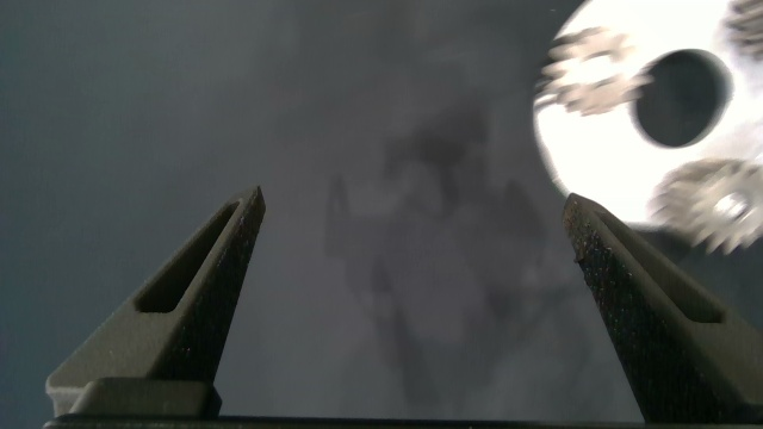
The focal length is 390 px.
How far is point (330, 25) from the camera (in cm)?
30.5
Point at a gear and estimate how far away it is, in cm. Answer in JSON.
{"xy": [708, 201], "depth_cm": 22.2}
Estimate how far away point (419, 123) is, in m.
0.272
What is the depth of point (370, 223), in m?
0.246
